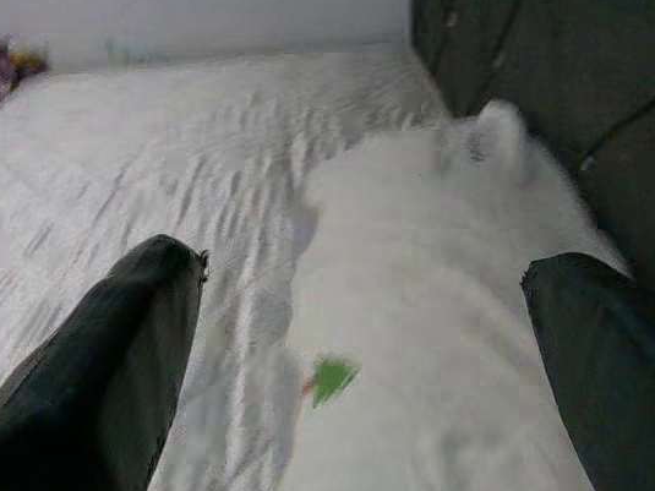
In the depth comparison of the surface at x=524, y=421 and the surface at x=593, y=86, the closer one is the surface at x=524, y=421.
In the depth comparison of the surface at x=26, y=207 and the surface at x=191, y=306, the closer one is the surface at x=191, y=306.
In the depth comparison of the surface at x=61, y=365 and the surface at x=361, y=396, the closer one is the surface at x=61, y=365.
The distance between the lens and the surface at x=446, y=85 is thirty-nine inches.
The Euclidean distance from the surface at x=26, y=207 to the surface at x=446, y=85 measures thirty-two inches.
